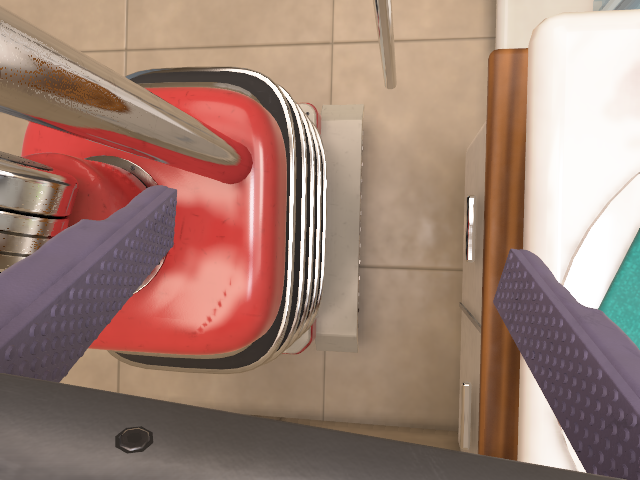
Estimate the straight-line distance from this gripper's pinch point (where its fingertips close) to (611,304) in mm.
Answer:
383

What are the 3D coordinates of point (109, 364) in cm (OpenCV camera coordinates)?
(-61.0, 36.1, 154.7)

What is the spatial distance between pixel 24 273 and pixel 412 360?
4.456 ft

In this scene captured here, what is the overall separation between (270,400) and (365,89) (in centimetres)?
88.4

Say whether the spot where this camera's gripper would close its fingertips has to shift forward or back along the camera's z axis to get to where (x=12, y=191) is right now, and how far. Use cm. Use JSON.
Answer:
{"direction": "forward", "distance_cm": 20.6}

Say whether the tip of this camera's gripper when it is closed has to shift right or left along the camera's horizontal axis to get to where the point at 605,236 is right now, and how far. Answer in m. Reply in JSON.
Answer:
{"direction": "right", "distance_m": 0.261}

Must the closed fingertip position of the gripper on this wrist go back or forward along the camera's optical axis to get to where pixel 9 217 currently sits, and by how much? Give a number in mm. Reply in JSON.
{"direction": "forward", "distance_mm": 209}

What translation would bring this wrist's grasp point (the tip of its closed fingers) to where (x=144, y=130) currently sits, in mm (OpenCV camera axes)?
(-130, -79, 164)

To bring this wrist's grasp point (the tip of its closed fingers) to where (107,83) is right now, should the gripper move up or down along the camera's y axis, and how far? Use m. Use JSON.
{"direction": "up", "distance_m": 0.096}

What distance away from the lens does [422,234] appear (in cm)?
140.4

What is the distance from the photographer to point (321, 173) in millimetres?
1108

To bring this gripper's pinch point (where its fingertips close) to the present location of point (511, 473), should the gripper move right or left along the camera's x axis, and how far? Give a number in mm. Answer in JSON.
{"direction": "right", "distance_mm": 20}

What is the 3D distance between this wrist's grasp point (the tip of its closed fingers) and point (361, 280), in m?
1.231

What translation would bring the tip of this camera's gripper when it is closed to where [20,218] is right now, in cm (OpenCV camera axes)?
(-24.5, -2.0, 21.5)

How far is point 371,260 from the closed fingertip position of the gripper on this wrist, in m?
1.225

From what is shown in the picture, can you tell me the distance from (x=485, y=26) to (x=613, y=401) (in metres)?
1.432

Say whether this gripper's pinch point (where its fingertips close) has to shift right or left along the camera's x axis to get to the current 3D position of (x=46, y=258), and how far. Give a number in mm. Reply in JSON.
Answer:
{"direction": "left", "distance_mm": 76}

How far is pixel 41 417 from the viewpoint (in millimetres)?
70

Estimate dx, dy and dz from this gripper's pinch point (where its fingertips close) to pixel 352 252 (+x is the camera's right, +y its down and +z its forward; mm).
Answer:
(70, 27, 1071)

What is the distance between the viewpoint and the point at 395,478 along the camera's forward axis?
71 mm
